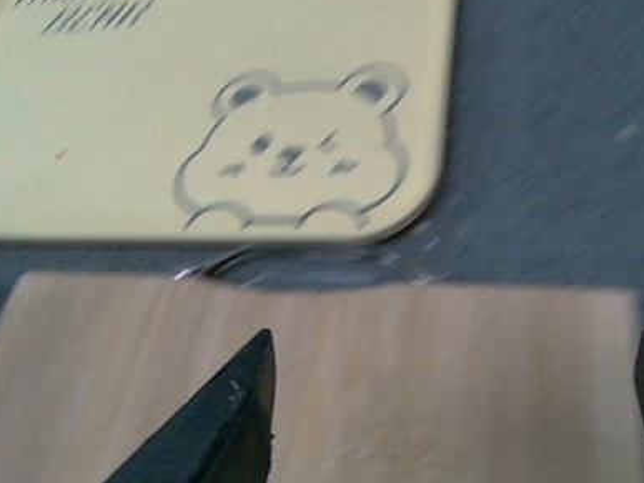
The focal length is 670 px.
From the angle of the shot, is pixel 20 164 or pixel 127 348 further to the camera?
pixel 20 164

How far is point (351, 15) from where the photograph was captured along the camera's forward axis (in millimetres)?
348

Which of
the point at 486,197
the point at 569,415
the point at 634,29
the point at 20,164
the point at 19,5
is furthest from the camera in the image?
the point at 19,5

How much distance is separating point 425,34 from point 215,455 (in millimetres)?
286

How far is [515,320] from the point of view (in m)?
0.212

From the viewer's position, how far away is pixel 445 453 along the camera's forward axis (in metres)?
0.192

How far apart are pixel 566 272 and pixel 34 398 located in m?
0.197

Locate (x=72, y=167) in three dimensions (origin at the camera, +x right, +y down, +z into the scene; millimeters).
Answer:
(-123, -37, 340)

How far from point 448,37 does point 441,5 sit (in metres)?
0.026

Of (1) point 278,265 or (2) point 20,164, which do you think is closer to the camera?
(1) point 278,265

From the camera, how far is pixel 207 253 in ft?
0.927

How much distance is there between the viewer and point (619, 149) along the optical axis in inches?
10.22

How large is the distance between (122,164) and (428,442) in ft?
0.682

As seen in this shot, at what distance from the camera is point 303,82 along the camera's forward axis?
32.7 cm

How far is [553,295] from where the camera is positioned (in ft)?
0.704

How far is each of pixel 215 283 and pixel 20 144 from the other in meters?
0.173

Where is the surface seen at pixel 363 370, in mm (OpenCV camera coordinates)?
(14, 42, 218)

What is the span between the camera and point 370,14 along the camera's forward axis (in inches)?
13.58

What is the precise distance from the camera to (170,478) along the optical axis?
0.241ft

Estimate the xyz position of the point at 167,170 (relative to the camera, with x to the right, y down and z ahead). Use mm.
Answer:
(-72, -33, 317)

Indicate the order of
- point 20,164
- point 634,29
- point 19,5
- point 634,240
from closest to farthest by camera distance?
point 634,240, point 634,29, point 20,164, point 19,5

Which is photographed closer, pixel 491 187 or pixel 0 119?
pixel 491 187

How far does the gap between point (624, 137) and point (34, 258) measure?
0.264 meters
